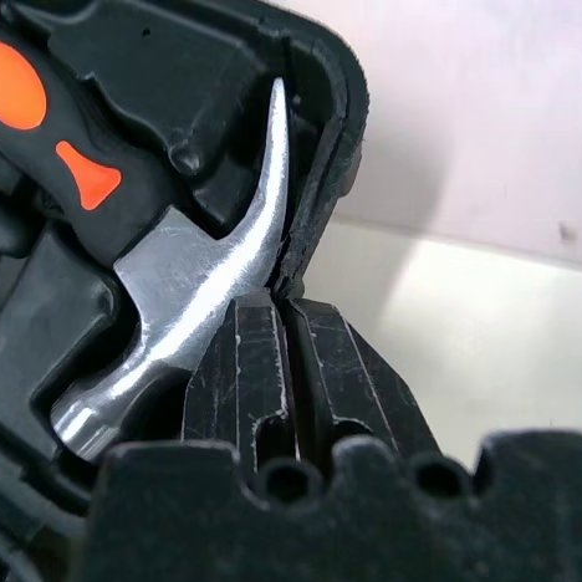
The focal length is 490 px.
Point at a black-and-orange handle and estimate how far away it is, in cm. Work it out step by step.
Position in the image: (113, 189)
Edge pixels: (4, 153), (76, 84)
Apparent span = √((76 - 4)² + (153 - 84)²) = 100 px
Actual span ≈ 2.8 cm
Distance from the camera = focal length × actual span / apparent span = 490 × 2.8 / 100 = 13.7 cm
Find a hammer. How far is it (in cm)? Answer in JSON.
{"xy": [182, 276], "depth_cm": 11.9}
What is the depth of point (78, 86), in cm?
13.4
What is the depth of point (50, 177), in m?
0.130
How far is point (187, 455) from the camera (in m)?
0.063
